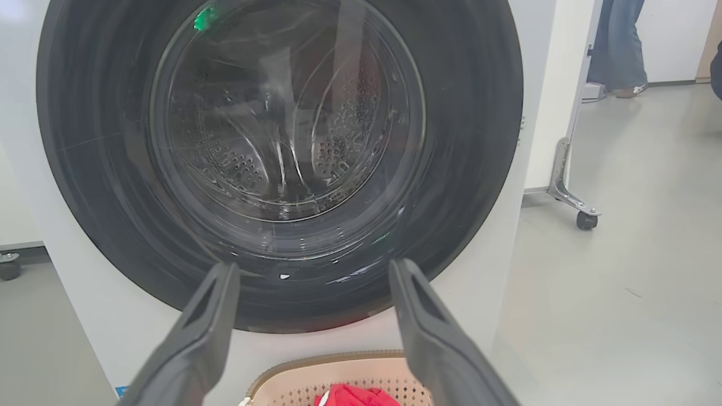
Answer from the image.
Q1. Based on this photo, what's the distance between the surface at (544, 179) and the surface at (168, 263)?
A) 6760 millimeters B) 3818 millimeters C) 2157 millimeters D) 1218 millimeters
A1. D) 1218 millimeters

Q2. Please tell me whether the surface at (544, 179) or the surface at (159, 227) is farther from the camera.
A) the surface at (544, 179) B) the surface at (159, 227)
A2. A) the surface at (544, 179)

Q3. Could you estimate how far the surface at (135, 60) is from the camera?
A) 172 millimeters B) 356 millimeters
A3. B) 356 millimeters

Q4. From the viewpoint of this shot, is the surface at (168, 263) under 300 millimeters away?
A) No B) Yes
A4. A) No

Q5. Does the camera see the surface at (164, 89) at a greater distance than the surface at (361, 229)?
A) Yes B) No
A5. B) No

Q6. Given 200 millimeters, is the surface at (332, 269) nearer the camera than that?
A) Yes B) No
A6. B) No

